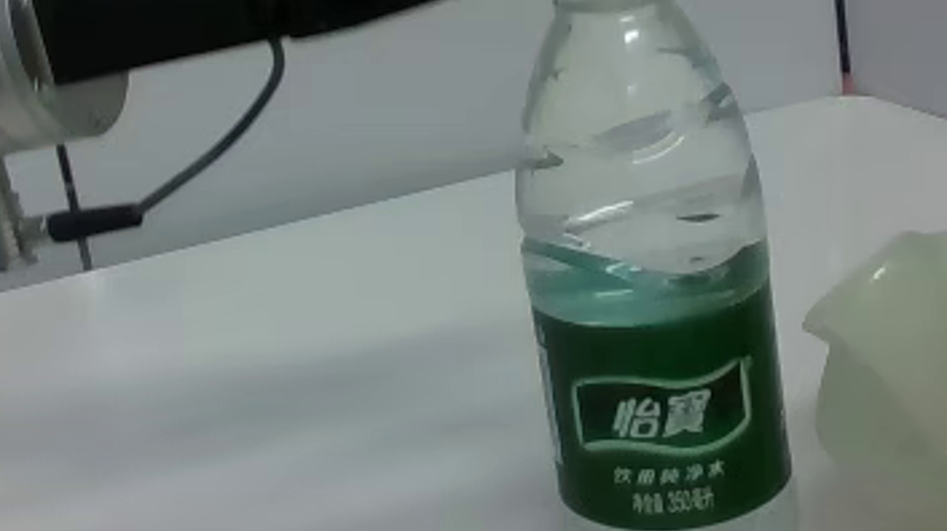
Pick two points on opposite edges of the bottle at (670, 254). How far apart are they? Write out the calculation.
Physical span ≈ 5.8 cm
Edges: (527, 270), (764, 244)
Span in pixels = sqrt((764 - 527)^2 + (270 - 244)^2) = 238 px
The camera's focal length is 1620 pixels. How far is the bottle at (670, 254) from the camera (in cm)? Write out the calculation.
Depth = focal length * physical span / span in pixels = 1620 * 5.8 / 238 = 39.5 cm
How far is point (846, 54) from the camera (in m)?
0.877
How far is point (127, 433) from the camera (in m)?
0.577
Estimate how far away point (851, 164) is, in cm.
75.7
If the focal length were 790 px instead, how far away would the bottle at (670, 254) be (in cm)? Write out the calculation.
Depth = focal length * physical span / span in pixels = 790 * 5.8 / 238 = 19.3 cm
